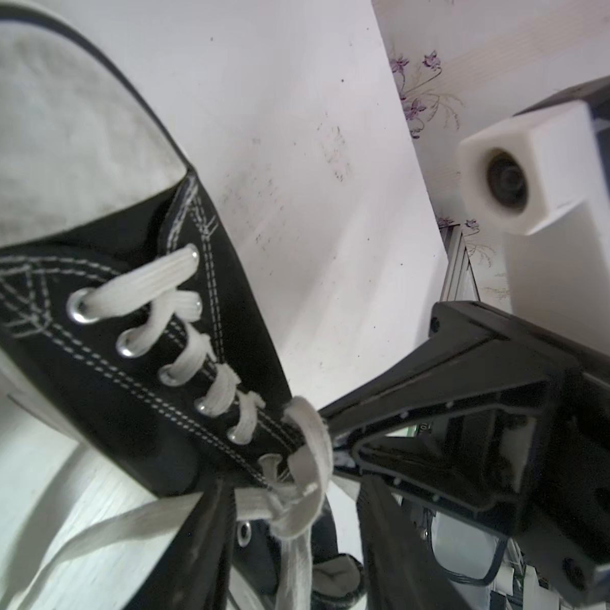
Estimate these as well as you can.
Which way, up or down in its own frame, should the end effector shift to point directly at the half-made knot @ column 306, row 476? down
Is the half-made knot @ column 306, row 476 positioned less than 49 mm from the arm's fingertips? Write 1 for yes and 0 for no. 1
